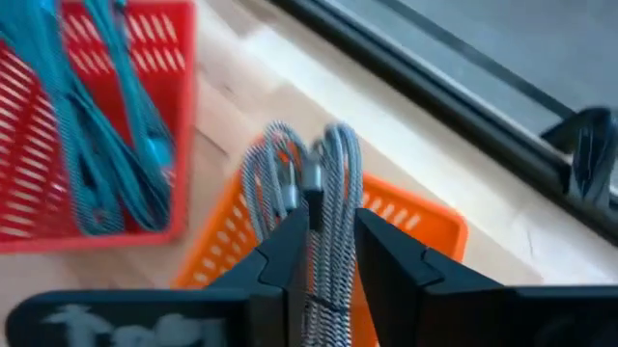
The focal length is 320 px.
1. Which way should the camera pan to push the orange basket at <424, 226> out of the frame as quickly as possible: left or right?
left
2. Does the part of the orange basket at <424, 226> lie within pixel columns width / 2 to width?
yes
